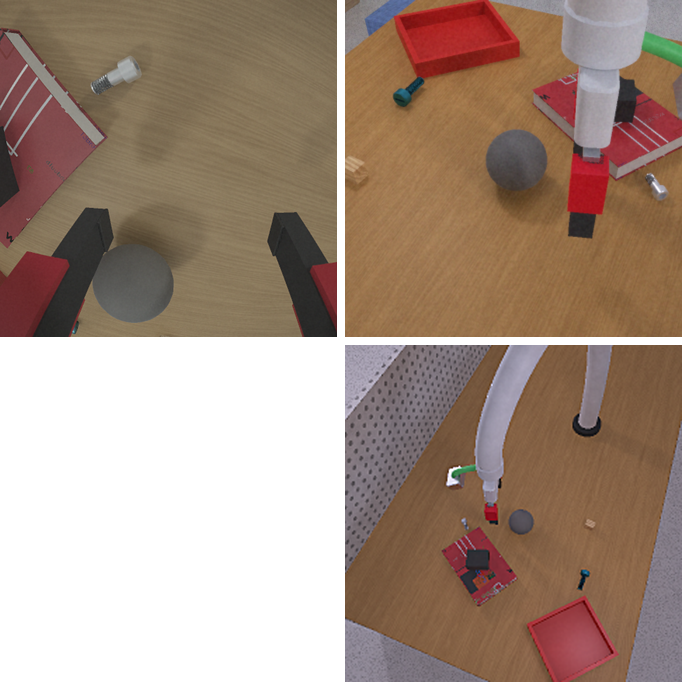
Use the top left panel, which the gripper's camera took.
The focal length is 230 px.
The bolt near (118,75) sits 12.8 centimetres from the camera.
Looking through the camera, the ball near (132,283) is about 14.0 centimetres away.
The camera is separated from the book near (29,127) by 13.6 centimetres.
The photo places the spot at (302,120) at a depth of 13.9 centimetres.
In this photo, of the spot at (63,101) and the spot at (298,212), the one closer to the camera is the spot at (63,101).
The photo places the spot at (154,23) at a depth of 12.4 centimetres.
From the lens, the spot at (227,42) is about 12.5 centimetres away.
